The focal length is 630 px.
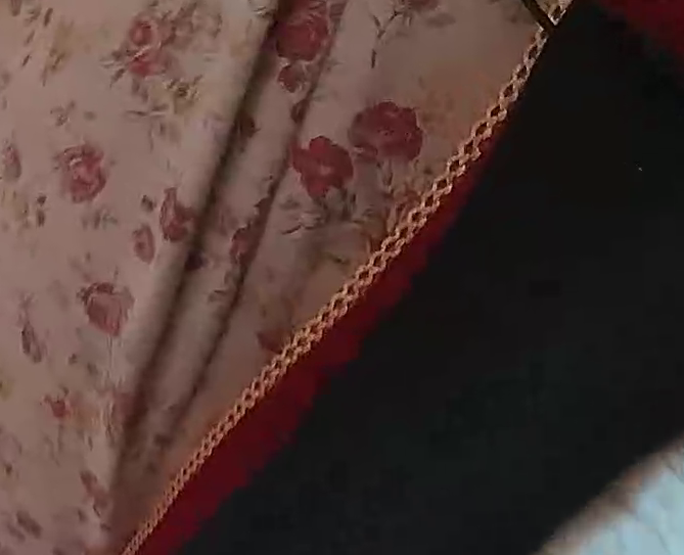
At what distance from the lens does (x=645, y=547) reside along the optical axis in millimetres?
98

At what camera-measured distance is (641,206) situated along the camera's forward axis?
0.138m

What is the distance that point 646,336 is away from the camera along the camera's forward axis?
0.121 metres

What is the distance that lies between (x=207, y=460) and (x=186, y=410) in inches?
1.10

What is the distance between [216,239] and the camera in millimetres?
246

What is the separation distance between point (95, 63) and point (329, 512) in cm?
20.5

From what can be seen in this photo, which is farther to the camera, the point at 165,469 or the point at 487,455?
the point at 165,469

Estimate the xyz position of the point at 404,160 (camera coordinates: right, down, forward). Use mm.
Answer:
(22, -42, 225)

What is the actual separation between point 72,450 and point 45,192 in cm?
14.2

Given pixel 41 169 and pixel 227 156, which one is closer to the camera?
pixel 227 156

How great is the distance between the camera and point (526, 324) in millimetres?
150

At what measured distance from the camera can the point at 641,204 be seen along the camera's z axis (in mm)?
138

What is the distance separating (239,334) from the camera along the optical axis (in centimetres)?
26.8

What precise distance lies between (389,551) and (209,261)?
0.142m

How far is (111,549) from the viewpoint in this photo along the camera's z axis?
351 mm

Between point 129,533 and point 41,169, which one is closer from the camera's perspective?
point 41,169

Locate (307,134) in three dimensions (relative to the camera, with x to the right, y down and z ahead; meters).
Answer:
(-0.013, -0.052, 0.224)

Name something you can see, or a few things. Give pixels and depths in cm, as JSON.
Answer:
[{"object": "pink floral sheet", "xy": [39, 116], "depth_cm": 26.8}, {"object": "pants", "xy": [551, 342], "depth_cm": 14.1}]
